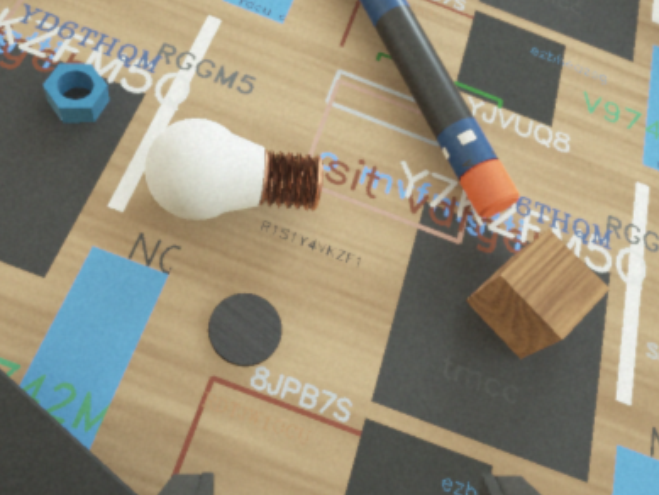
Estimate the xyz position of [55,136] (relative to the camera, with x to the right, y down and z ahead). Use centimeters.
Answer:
(-8.4, -3.4, 19.3)

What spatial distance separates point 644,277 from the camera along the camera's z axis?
22.2 centimetres

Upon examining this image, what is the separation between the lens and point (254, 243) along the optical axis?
195mm

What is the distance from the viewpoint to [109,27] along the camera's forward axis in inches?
8.34

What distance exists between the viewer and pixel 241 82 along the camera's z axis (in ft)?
0.707

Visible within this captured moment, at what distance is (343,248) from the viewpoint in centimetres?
20.1

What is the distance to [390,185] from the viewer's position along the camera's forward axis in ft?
0.699

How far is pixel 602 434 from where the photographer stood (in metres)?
0.197

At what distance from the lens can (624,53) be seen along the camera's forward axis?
0.856 ft
